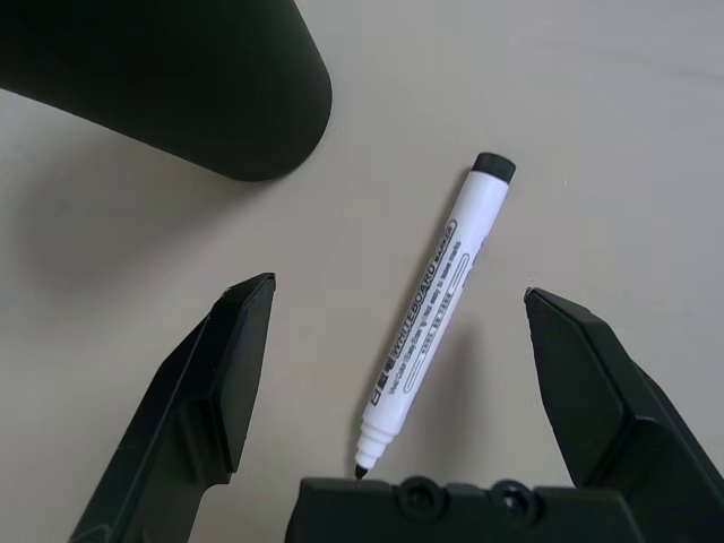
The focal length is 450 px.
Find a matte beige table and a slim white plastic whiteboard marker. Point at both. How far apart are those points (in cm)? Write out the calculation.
Matte beige table: pixel (635, 146), depth ≈ 14.4 cm
Slim white plastic whiteboard marker: pixel (431, 310), depth ≈ 14.5 cm
Difference in the image plane ≈ 8.6 cm
Depth difference = 14.5 - 14.4 = 0.1 cm
Straight-line distance = sqrt(difference in the image plane^2 + depth difference^2) = sqrt(8.6^2 + 0.1^2) = 8.6 cm
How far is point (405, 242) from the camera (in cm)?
15.9
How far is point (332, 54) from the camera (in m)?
0.172
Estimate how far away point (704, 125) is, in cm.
14.0
